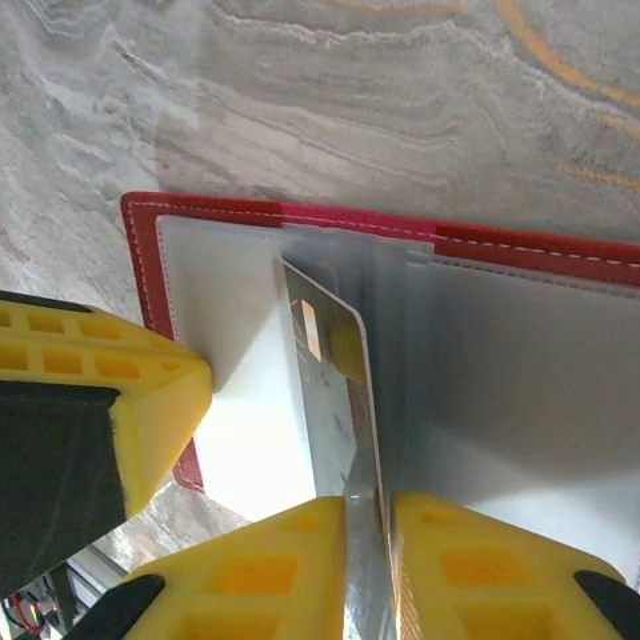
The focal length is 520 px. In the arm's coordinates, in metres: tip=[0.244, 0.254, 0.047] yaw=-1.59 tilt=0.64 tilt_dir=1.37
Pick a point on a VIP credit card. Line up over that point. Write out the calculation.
VIP credit card: pixel (332, 400)
Going straight down, the gripper lands at: (451, 437)
Offset right in the picture ~ -0.021 m
Offset up in the picture ~ 0.011 m
Picture right, in the arm's axes = (cos(yaw), sin(yaw)) = (cos(-1.59), sin(-1.59)) = (-0.019, -1.000)
Picture up, in the arm's axes = (-sin(yaw), cos(yaw)) = (1.000, -0.019)
Move = offset right * picture right + offset up * picture up = -0.021 * (-0.019, -1.000) + 0.011 * (1.000, -0.019) = (0.011, 0.021) m
Target = tip + move = (0.244, 0.254) + (0.011, 0.021) = (0.255, 0.275) m
Length of the move = sqrt(0.011**2 + 0.021**2) = 0.024 m
Already lined up (within 0.02 m)? 0.024 >= 0.02, so no
